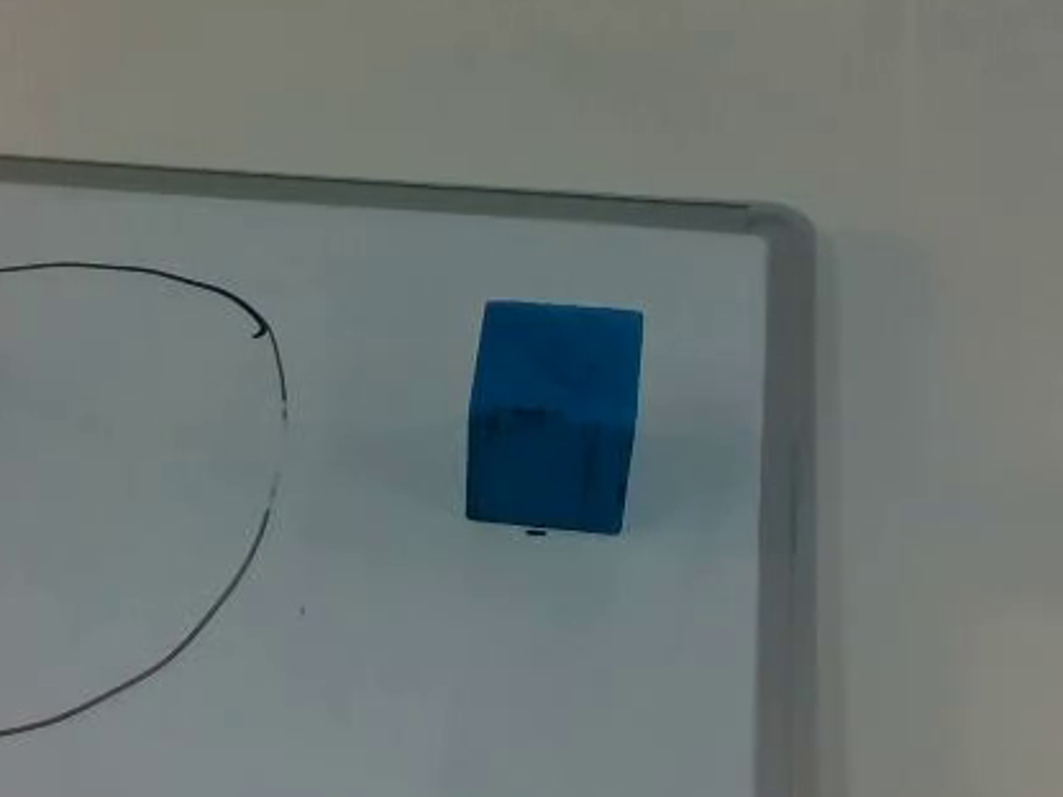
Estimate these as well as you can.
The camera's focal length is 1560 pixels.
Which way, right or left, should you tell someone standing behind the camera and facing the same way to turn so the whiteboard at column 24, row 472 is straight ahead?
Left
Relative to the whiteboard at column 24, row 472, is the camera's pointing error a leftward one?
No
